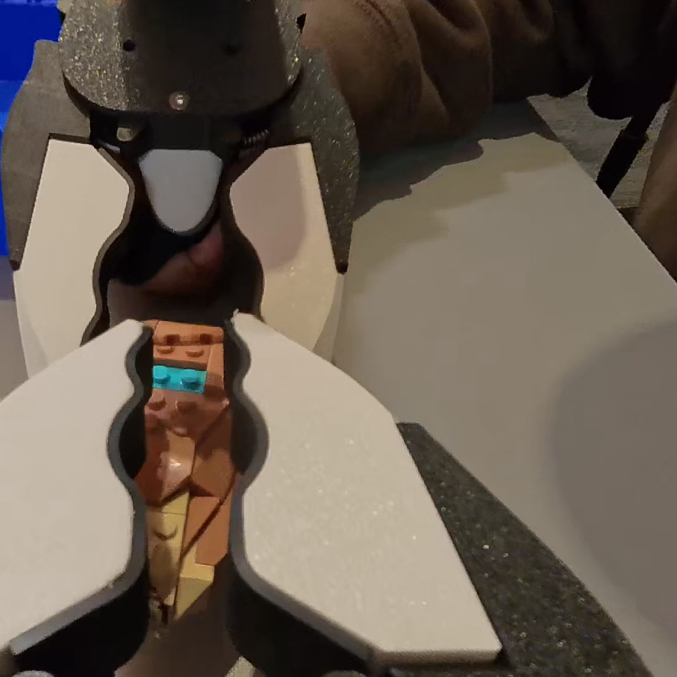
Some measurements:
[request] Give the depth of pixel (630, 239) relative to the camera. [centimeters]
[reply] 34.2 centimeters
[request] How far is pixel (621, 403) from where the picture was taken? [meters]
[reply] 0.260 meters
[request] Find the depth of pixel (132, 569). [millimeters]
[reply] 67 millimeters
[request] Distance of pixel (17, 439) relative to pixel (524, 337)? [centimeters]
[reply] 23.2 centimeters
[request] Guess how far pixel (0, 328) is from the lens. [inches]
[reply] 9.1 inches
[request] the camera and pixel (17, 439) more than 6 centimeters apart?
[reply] yes
